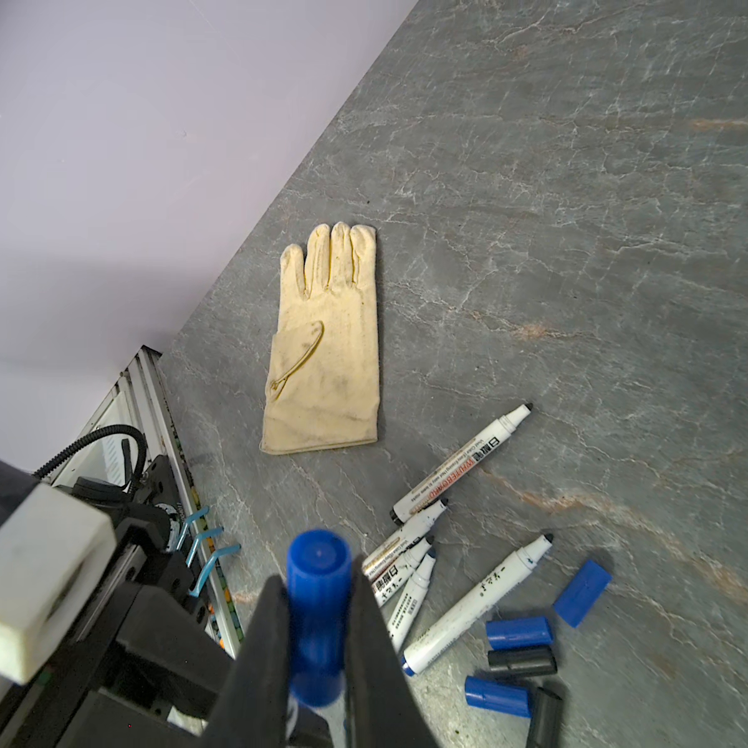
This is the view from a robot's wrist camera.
Depth reading at the cream glove? Answer: 41.0 centimeters.
Sanity check: how long is the cream glove really? Answer: 23.1 centimeters.
Depth to the blue pen cap at pixel x=487, y=694, please. Answer: 23.8 centimeters.
